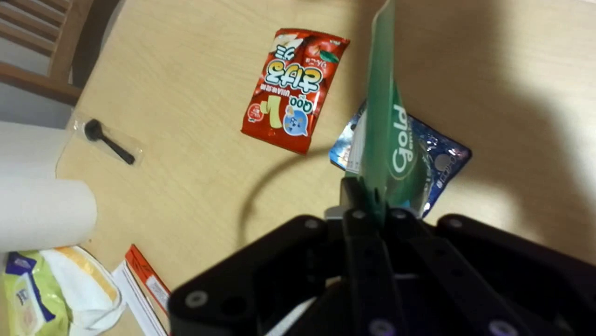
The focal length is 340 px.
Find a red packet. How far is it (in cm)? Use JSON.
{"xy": [295, 91], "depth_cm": 40.5}
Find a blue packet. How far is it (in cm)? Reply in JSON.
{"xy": [442, 146], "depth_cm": 34.2}
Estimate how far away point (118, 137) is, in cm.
54.8
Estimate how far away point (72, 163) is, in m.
0.585
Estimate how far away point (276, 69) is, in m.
0.423
